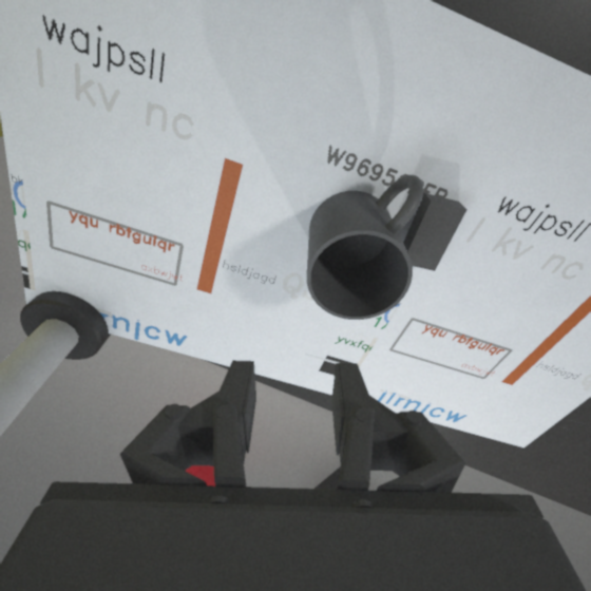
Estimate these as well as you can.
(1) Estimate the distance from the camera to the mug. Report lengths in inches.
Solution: 13.4 inches
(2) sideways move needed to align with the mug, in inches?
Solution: 2.4 inches to the right
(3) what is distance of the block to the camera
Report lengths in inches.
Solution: 11.8 inches
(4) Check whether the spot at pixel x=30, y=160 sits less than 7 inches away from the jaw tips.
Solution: nope
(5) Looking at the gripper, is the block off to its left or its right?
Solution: right
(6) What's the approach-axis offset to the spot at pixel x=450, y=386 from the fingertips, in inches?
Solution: 8.5 inches
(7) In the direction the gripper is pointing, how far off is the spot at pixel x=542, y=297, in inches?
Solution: 8.3 inches
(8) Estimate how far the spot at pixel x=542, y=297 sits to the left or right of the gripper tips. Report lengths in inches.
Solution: 9.9 inches to the right
